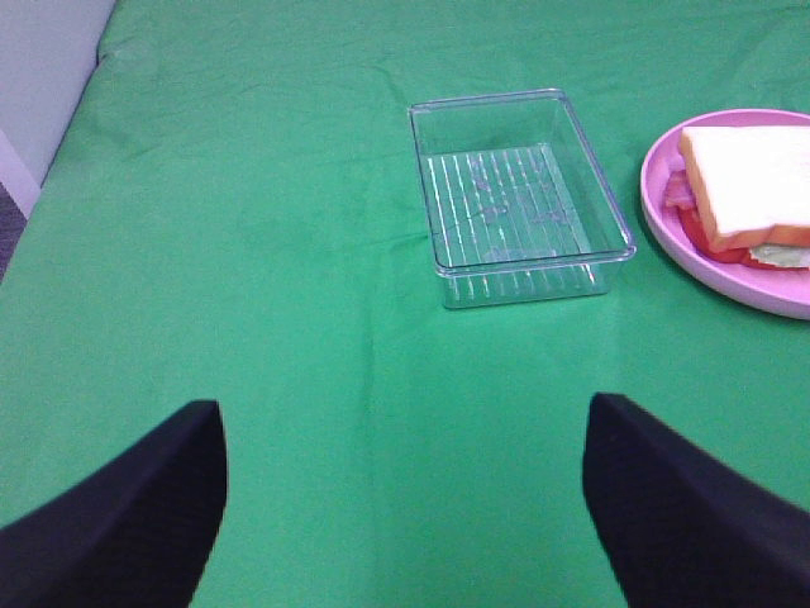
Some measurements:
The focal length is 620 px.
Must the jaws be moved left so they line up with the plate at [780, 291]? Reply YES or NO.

NO

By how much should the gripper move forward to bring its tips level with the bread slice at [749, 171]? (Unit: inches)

13.3 in

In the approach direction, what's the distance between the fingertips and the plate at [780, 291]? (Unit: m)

0.300 m

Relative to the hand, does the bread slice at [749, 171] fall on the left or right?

right

